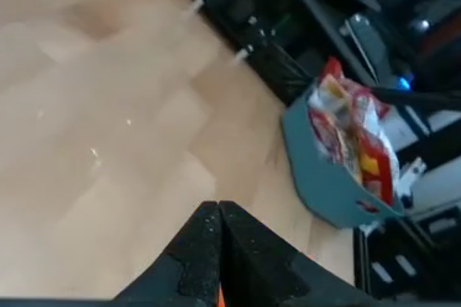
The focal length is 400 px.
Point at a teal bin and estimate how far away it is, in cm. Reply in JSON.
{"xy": [335, 197], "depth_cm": 50.3}
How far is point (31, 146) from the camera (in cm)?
27.9
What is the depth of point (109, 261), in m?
0.273
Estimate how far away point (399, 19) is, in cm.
316.5
